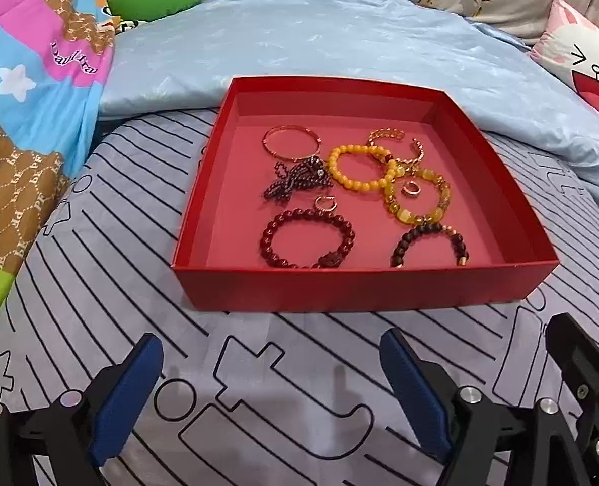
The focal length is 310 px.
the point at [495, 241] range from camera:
22.5cm
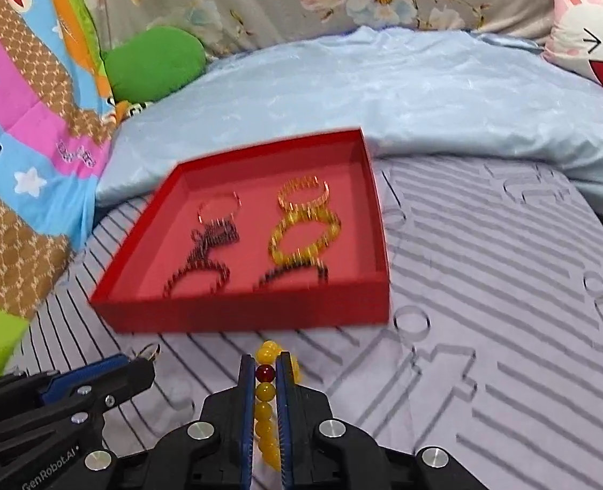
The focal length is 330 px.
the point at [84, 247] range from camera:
40.8cm
